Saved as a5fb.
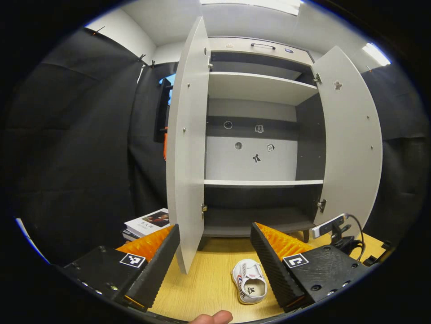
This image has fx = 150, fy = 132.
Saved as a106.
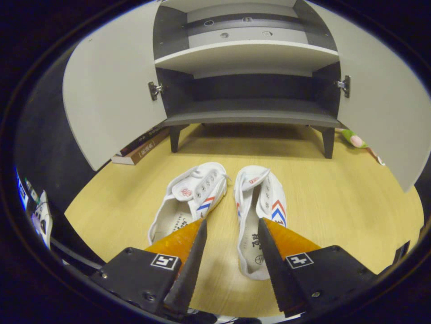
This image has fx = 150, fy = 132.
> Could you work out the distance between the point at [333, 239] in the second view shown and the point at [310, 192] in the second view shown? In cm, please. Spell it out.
twelve centimetres
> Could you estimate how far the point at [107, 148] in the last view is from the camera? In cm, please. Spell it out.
twenty-two centimetres
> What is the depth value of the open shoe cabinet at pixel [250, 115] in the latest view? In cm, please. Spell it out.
thirty centimetres
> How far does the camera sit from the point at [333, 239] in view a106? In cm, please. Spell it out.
fourteen centimetres
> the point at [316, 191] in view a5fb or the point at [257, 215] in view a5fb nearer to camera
the point at [316, 191] in view a5fb
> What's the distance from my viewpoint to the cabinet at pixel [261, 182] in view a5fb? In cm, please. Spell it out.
forty-three centimetres
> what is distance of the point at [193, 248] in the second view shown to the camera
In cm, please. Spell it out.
nine centimetres
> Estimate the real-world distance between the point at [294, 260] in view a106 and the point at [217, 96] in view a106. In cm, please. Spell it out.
fifty-nine centimetres
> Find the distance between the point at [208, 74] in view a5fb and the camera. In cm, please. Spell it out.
forty-four centimetres
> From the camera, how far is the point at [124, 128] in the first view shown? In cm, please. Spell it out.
seventy-nine centimetres
